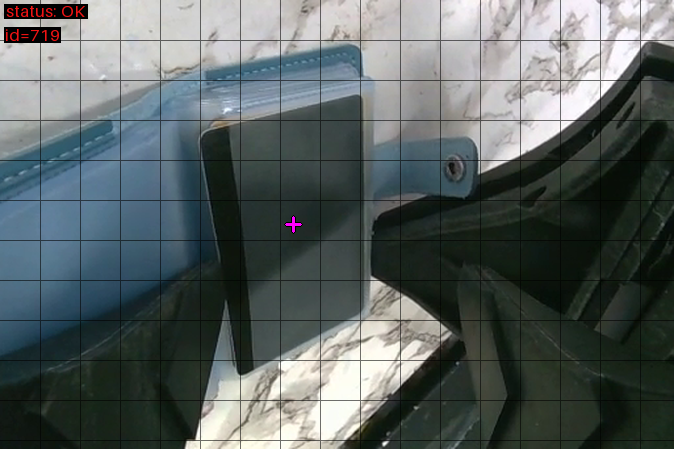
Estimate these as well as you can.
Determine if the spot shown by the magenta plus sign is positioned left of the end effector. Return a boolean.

True

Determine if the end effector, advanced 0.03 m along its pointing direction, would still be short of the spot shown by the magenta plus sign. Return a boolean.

False

